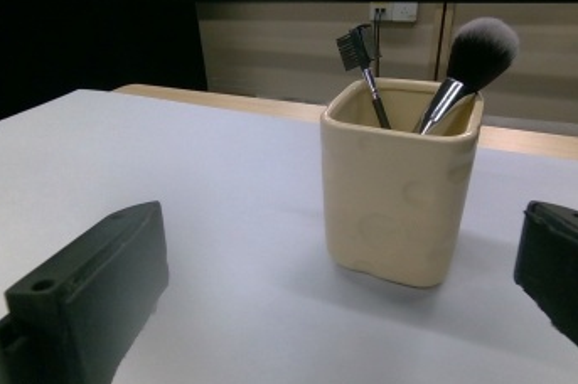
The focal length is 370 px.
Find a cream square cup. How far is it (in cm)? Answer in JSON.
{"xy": [400, 186], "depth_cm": 18.9}
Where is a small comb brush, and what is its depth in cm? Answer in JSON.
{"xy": [363, 61], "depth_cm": 23.8}
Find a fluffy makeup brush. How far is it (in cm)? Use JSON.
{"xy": [470, 68], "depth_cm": 20.1}
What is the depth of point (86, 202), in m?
0.340
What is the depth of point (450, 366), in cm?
19.0
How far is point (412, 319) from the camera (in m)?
0.215
